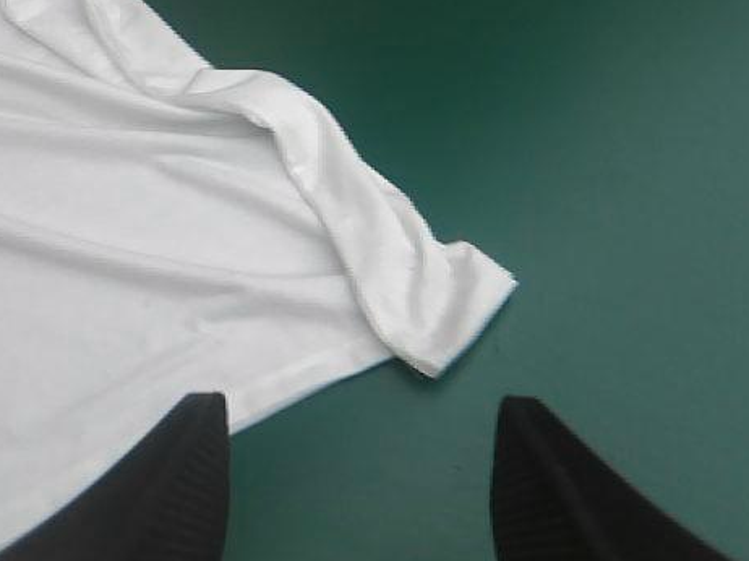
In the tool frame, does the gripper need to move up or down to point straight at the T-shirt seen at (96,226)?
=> down
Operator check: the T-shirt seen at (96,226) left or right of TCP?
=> left
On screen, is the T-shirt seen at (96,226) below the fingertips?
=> no
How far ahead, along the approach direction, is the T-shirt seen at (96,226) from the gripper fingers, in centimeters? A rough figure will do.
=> roughly 33 cm
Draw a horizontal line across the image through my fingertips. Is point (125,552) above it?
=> no
